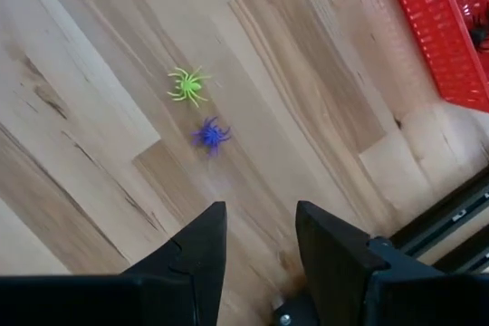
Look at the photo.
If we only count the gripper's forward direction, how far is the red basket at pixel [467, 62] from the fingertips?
0.130 m ahead.

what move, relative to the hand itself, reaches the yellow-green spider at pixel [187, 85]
You'd move 0.051 m to the left, 0.031 m up and 0.148 m forward.

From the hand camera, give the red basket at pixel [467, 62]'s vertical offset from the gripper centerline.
0.050 m up.

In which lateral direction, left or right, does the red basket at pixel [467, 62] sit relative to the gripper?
Confirmed: right.

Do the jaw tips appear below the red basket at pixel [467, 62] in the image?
Yes.

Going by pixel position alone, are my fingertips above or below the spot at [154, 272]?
The fingertips appear above the spot at [154, 272] in the 2D image.

